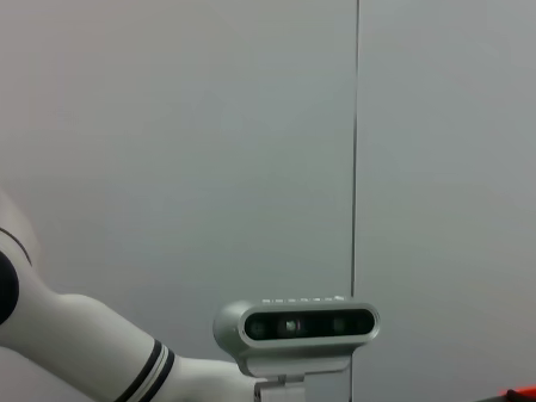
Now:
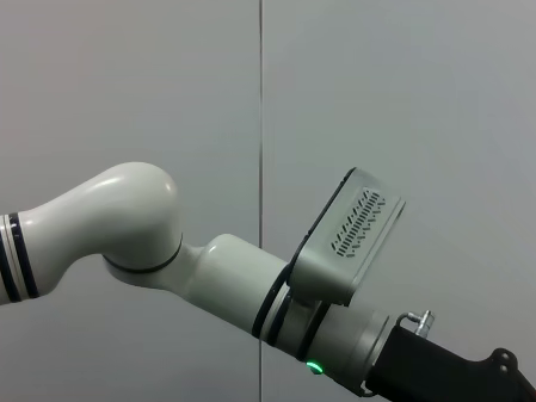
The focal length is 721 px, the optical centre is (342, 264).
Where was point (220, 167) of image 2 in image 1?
[310, 150]
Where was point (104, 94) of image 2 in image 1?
[197, 80]
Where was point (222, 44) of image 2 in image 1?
[312, 23]
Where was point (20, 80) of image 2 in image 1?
[117, 68]
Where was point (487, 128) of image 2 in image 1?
out of view
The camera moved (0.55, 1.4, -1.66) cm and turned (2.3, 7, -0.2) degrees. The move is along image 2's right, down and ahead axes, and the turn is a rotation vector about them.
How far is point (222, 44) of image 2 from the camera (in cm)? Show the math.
Match in image 1: (312, 23)
Lens distortion: small
With the camera's turn undone = (312, 23) rotated by (-2.3, -7, 0.2) degrees = (225, 52)
Disparity in y = 52 - 44 = 8 px, too small to triangulate
Depth by eye: about 82.1 cm
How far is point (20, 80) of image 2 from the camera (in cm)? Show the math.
Match in image 1: (117, 68)
Lens distortion: small
With the camera's turn undone = (117, 68) rotated by (-2.3, -7, 0.2) degrees = (20, 89)
Disparity in y = 89 - 80 = 9 px, too small to triangulate
Depth by eye: about 77.3 cm
